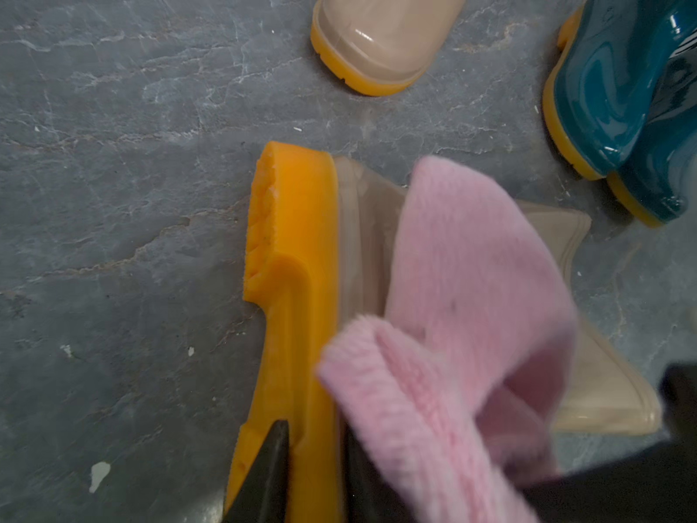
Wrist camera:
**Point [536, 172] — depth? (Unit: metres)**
0.304

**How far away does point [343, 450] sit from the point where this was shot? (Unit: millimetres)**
80

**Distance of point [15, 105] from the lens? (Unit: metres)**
0.125

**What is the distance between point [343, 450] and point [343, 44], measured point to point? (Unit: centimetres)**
20.6

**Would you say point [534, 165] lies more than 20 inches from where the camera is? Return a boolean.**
False

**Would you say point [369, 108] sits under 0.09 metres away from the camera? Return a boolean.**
False

